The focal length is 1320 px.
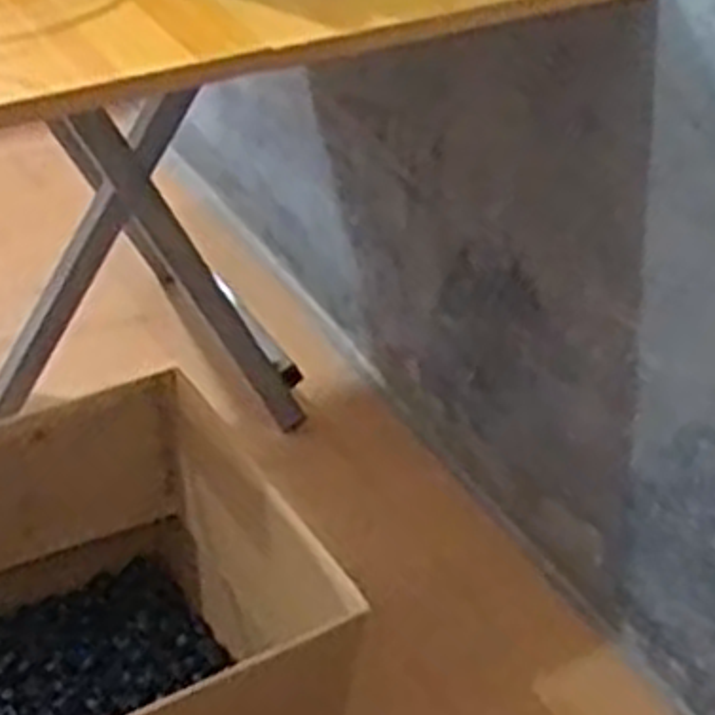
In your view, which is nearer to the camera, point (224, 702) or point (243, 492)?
point (224, 702)

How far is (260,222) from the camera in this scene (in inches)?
59.87

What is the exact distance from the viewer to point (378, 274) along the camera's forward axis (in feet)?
4.504

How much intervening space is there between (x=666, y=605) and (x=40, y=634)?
49.4 centimetres

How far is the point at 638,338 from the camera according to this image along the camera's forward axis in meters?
1.062

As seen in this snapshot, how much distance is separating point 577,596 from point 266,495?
38.8 centimetres

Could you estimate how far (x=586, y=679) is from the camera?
3.613 ft

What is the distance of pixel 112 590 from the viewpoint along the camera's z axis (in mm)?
1038

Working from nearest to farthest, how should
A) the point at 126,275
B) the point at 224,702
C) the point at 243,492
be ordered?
the point at 224,702, the point at 243,492, the point at 126,275

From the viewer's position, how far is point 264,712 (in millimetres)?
815

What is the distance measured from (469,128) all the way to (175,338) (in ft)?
1.222

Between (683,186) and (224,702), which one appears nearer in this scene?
(224,702)

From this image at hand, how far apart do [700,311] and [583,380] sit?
16.5 centimetres

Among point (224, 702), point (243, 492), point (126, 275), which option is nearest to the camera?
point (224, 702)

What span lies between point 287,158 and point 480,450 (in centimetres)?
41.8

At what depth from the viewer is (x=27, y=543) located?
0.970 metres

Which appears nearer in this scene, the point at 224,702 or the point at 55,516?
the point at 224,702

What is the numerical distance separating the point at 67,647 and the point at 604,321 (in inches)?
19.85

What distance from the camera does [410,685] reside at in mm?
1060

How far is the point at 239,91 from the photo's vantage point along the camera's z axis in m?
1.486

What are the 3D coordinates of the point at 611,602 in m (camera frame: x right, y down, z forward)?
(0.213, 0.208, 1.129)

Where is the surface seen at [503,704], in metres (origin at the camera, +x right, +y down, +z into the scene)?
(0.118, 0.282, 1.068)

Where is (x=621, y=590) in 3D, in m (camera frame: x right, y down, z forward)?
(0.218, 0.196, 1.116)
